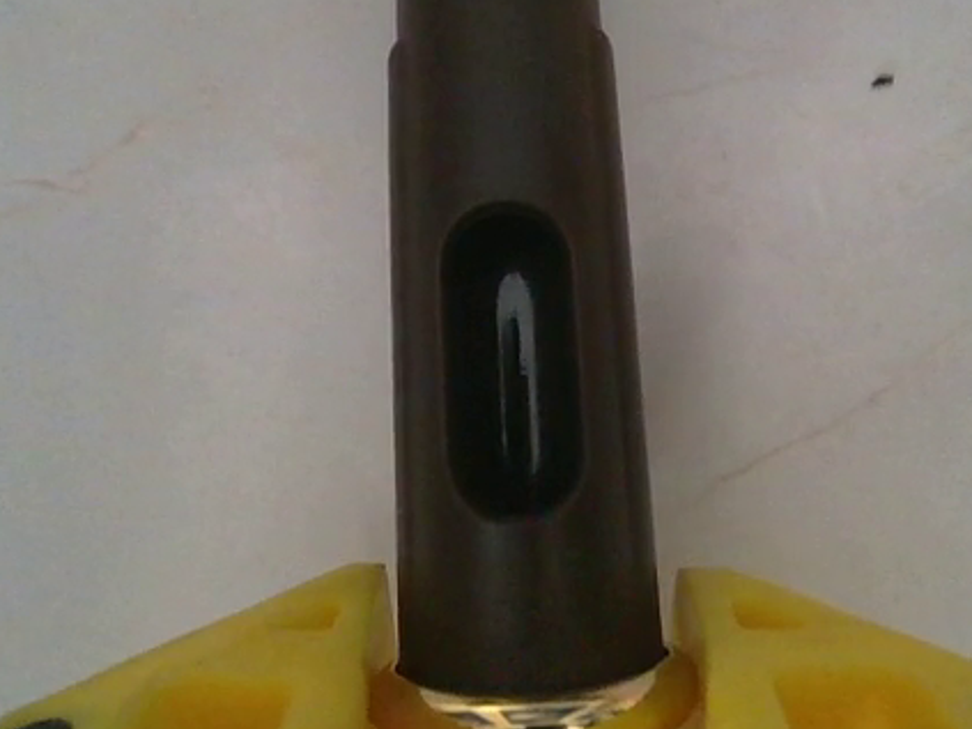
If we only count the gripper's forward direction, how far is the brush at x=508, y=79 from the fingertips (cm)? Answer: around 2.7 cm
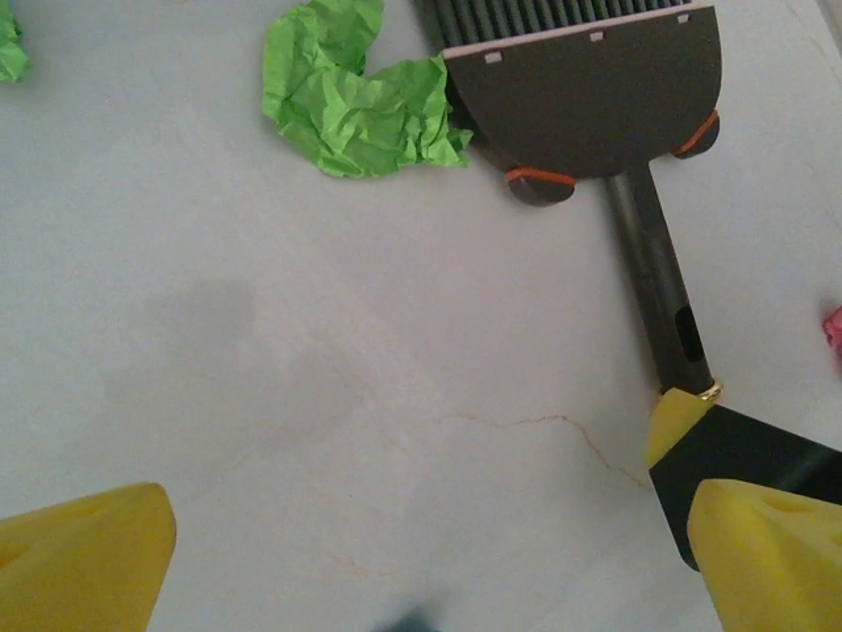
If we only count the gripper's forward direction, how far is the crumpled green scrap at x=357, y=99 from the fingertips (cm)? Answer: around 12.5 cm
